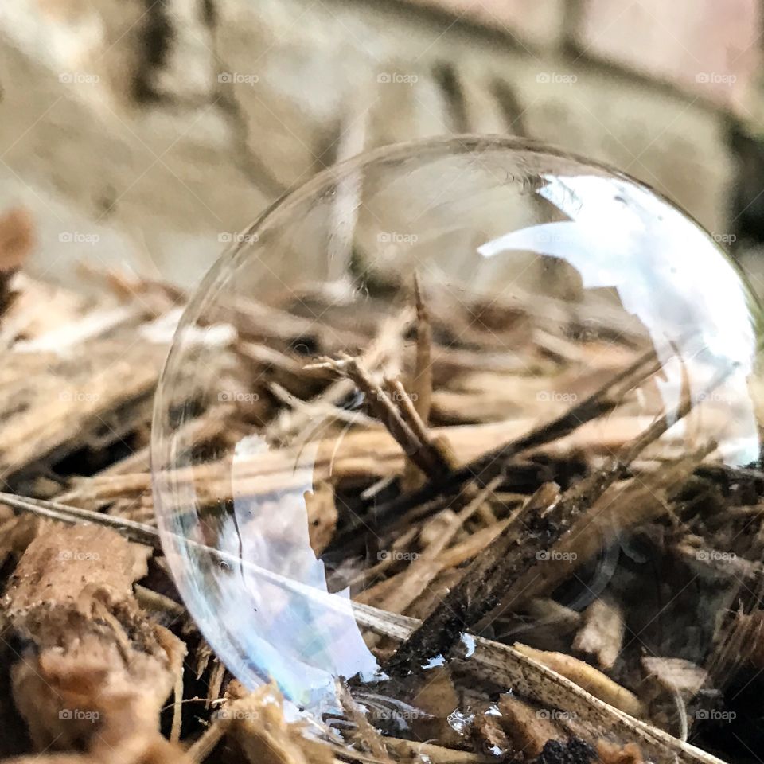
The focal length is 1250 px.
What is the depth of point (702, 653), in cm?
11.0
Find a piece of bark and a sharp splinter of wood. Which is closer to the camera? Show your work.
Piece of bark: at (587, 679), depth ≈ 11.2 cm
Sharp splinter of wood: at (516, 446), depth ≈ 13.4 cm
Compare the depths: 11.2 < 13.4
Closer: piece of bark
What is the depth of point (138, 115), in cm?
13.7
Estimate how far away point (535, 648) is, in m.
0.114
